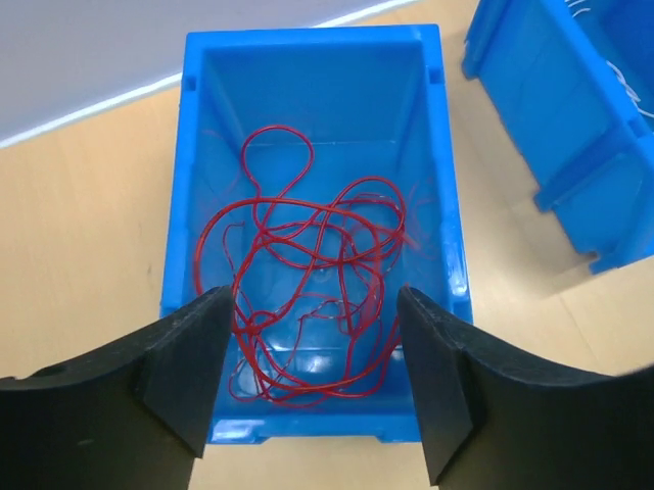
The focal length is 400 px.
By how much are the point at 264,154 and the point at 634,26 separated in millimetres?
327

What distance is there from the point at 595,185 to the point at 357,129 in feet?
0.550

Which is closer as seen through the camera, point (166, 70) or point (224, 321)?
point (224, 321)

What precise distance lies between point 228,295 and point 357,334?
0.166 meters

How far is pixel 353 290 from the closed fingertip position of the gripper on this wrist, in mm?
155

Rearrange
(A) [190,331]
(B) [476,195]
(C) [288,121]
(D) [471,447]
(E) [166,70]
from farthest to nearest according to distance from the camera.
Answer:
(E) [166,70]
(B) [476,195]
(C) [288,121]
(A) [190,331]
(D) [471,447]

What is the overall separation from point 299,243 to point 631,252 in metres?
0.219

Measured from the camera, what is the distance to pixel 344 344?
0.961 feet

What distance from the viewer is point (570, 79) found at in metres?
0.242

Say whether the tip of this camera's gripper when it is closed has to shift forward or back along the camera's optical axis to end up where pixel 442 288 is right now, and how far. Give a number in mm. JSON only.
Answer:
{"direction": "forward", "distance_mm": 51}

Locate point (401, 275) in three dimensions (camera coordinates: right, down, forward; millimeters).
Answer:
(54, 19, 305)

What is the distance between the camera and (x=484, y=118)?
34.0cm

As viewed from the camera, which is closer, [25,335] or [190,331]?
[190,331]

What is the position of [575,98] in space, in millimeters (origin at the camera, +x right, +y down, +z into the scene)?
(151, -94, 243)

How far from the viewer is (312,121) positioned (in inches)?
11.86

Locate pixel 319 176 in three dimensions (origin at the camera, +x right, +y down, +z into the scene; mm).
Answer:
(-8, -60, 324)

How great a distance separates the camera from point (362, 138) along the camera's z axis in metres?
0.323

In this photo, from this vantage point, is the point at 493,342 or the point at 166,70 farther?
the point at 166,70

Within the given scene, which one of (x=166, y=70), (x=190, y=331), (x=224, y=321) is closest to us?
(x=190, y=331)

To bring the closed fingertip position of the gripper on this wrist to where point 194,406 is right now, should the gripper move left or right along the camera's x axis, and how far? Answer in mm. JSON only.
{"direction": "left", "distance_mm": 31}

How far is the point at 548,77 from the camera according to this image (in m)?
0.261

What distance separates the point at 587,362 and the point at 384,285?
6.13 inches

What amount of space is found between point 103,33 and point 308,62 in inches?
6.80

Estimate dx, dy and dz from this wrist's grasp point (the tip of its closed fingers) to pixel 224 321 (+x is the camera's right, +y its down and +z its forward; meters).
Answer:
(-0.031, 0.008, -0.010)

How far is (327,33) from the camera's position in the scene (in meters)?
0.232

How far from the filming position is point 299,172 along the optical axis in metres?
0.325

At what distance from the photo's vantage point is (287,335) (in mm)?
295
